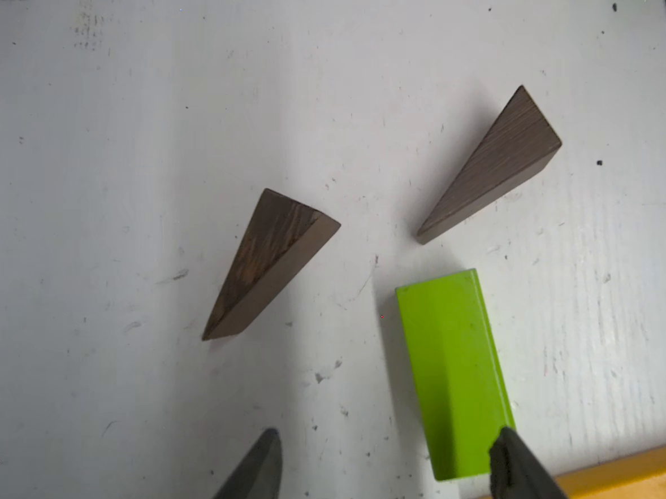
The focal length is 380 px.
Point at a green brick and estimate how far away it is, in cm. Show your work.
Pixel: (442, 309)
Edge pixels: (415, 384), (499, 366)
Apparent span = √((499 - 415)² + (384 - 366)²) = 86 px
Physical span ≈ 2.9 cm
Depth = focal length · physical span / apparent span = 380 · 2.9 / 86 = 12.8 cm
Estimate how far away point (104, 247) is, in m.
0.189
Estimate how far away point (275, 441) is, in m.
0.089
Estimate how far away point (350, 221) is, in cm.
17.2
